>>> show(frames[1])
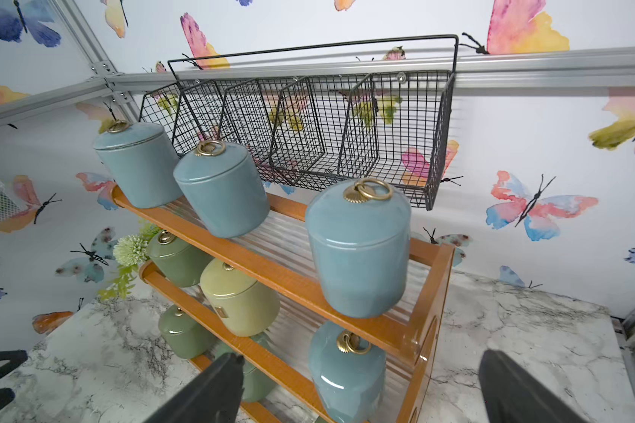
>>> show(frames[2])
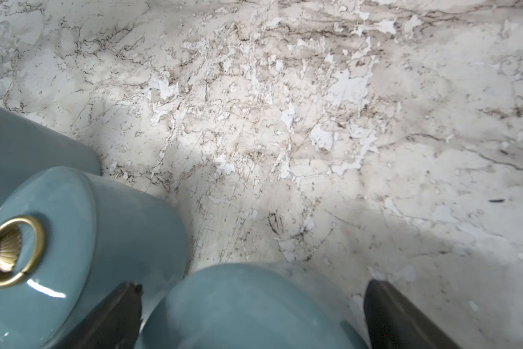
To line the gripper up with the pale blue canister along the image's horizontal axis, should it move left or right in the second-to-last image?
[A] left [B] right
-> [A]
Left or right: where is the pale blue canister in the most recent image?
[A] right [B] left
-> [B]
